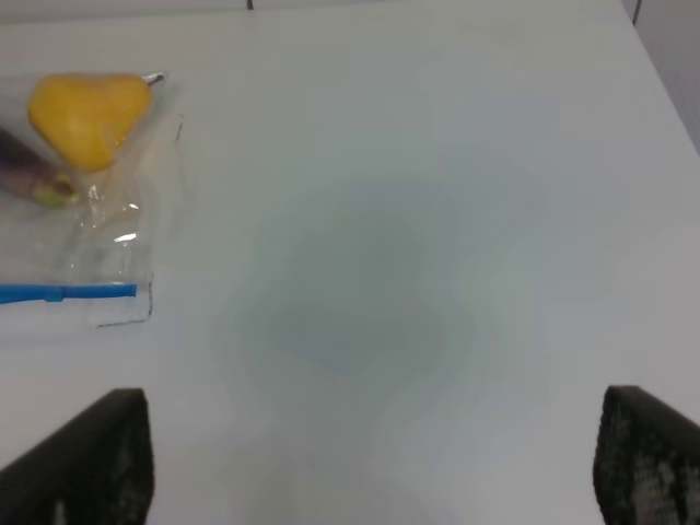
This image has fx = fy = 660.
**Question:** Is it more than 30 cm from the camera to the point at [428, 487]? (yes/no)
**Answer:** Yes.

